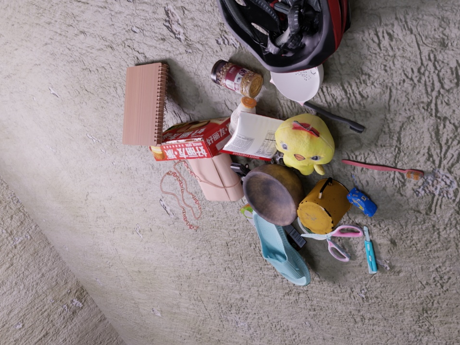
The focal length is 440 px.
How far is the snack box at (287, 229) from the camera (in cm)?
123.1
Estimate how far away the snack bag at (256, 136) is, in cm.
101.6
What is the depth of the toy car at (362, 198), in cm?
97.5
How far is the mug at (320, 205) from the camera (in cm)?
101.7
